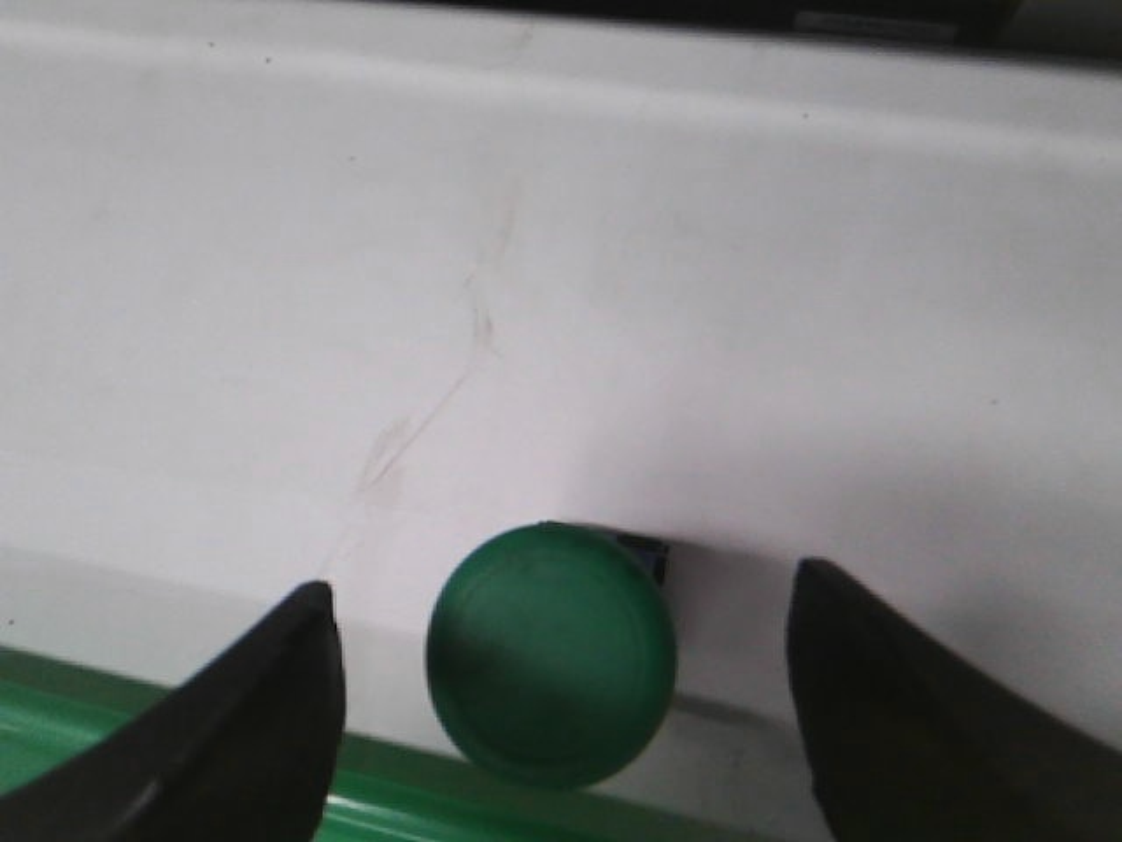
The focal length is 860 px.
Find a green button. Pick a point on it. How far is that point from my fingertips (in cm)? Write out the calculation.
Where the fingertips would meet: pixel (577, 637), depth ≈ 11.7 cm
Green button: pixel (551, 630), depth ≈ 13.2 cm
Forward = object depth - fingertip depth = 13.2 - 11.7 = 1.5 cm
Right of the fingertips ≈ -0.4 cm
Down from the fingertips ≈ 0.3 cm
Straight-line distance = sqrt(forward^2 + right^2 + down^2) = sqrt(1.5^2 + (-0.4)^2 + 0.3^2) = 1.6 cm
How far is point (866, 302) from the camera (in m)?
0.210
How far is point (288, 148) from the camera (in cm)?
24.0
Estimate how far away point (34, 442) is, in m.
0.234
